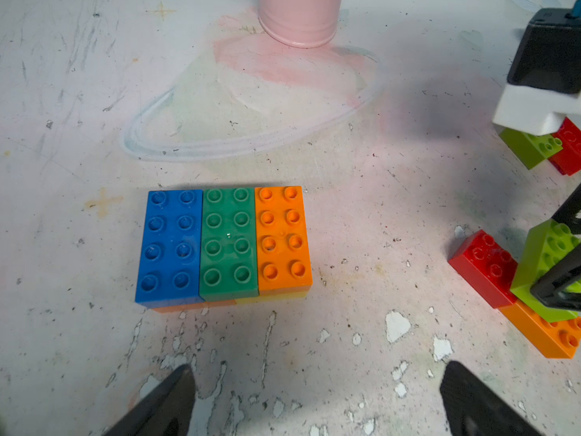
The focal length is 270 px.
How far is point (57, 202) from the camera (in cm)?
19.3
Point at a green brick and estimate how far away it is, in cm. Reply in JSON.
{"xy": [228, 232], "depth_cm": 16.3}
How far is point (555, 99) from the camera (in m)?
0.125
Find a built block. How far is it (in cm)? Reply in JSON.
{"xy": [555, 337], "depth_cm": 18.8}
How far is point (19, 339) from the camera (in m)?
0.159
